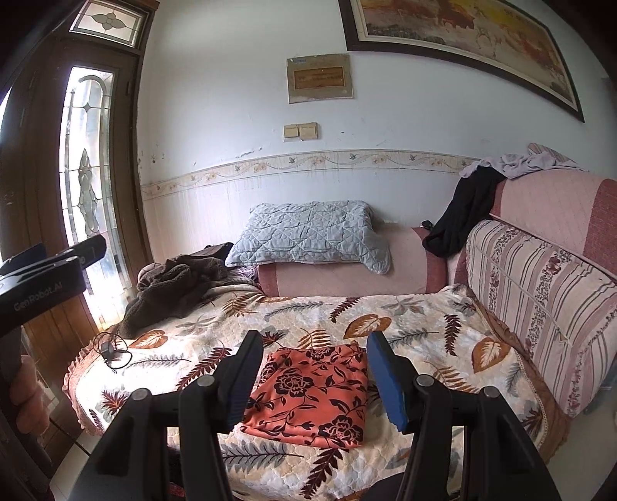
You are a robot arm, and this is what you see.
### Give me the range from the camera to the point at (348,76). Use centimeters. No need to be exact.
The point at (348,76) sits about 89 centimeters away.

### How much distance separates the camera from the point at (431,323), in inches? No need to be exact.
Close to 27 inches.

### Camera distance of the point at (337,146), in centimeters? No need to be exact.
Roughly 104 centimeters from the viewpoint.

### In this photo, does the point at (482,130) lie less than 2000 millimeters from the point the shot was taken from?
Yep

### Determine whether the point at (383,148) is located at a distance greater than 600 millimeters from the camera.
Yep

